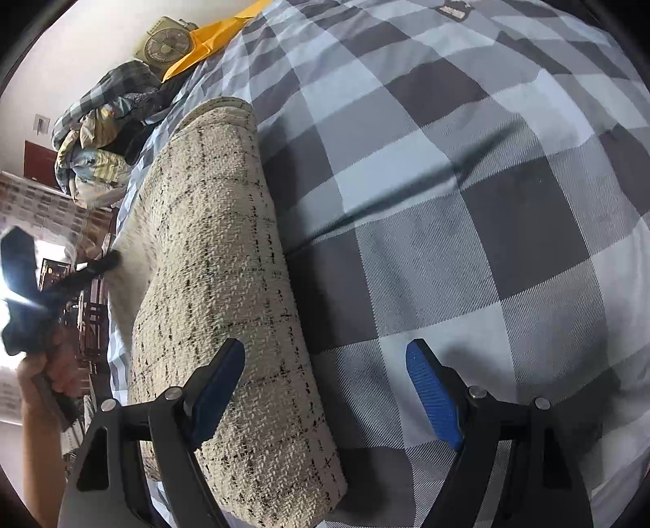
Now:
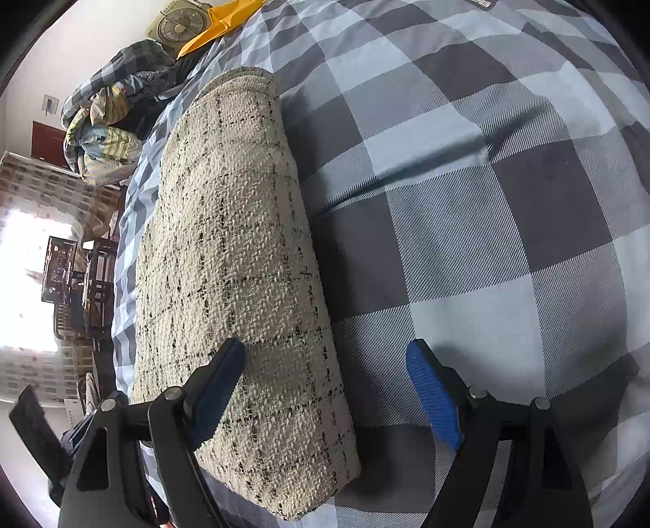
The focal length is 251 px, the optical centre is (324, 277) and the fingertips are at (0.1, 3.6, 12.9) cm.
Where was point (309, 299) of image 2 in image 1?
[290, 340]
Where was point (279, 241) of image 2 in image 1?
[261, 286]
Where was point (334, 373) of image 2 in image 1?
[316, 404]
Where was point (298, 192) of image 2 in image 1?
[276, 234]
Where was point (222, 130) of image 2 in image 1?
[205, 165]
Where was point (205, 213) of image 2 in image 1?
[191, 259]
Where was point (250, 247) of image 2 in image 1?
[235, 293]
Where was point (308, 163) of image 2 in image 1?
[284, 199]
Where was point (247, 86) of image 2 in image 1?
[228, 119]
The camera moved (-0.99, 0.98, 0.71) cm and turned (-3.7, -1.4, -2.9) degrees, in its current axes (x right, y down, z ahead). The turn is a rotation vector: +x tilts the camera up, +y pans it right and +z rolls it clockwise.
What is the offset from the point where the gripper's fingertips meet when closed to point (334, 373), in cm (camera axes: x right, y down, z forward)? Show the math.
In image 1: (316, 404)
Lens distortion: too large to triangulate
Estimated depth ~ 11.3 cm
Right of the camera ~ 0.5 cm
Down from the camera ~ 4.6 cm
Offset = (right, down, depth) - fingertips = (0.5, 4.6, 11.3) - (0.1, 3.6, 12.9) = (0.4, 1.0, -1.6) cm
Between the fingers? yes
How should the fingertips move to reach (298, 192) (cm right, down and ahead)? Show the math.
In image 1: (276, 234)
Lens distortion: too large to triangulate
Estimated depth ~ 13.7 cm
Right of the camera ~ -1.5 cm
Down from the camera ~ -4.8 cm
Offset = (right, down, depth) - fingertips = (-1.5, -4.8, 13.7) - (0.1, 3.6, 12.9) = (-1.6, -8.4, 0.8) cm
Between the fingers? no
